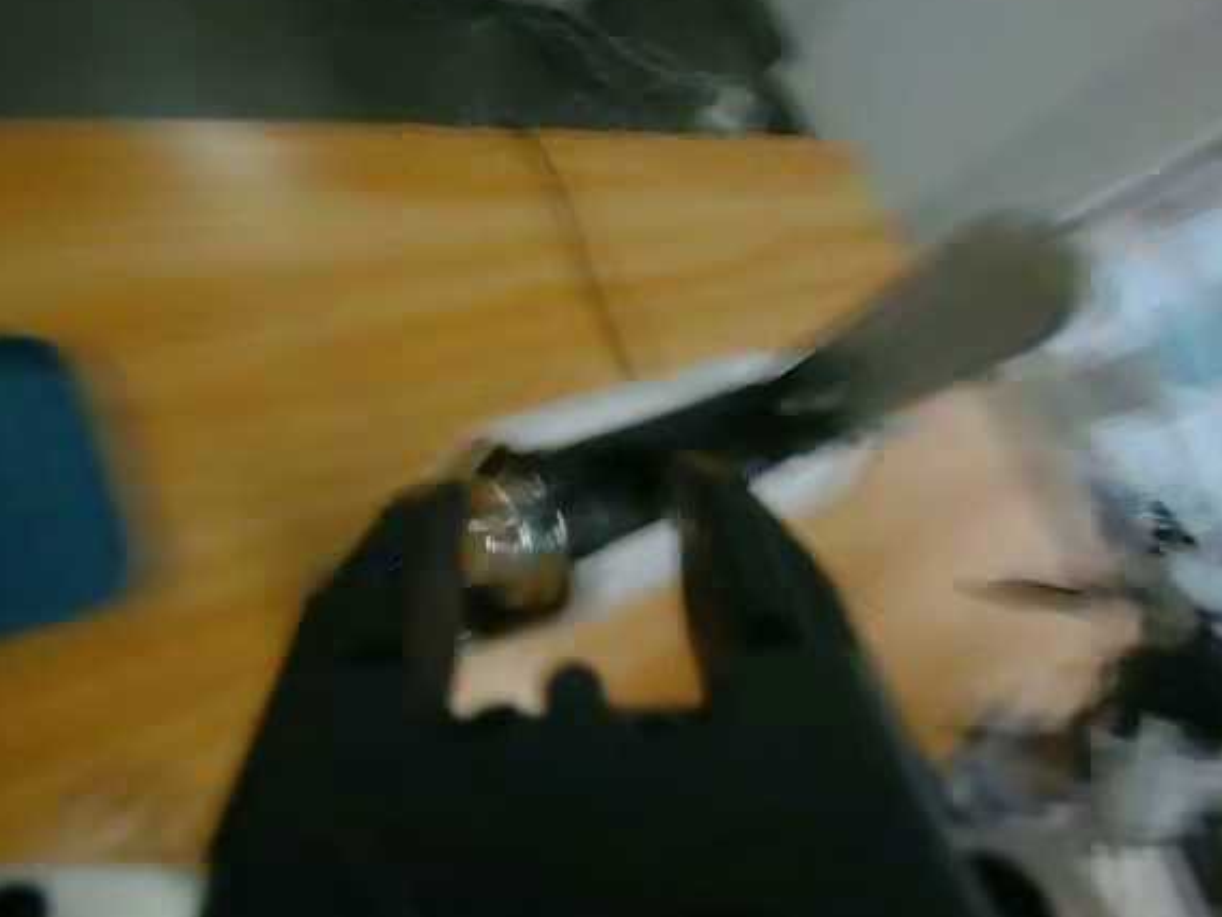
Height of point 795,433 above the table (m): 0.222
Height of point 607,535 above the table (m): 0.213
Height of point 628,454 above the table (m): 0.214
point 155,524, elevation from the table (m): 0.000
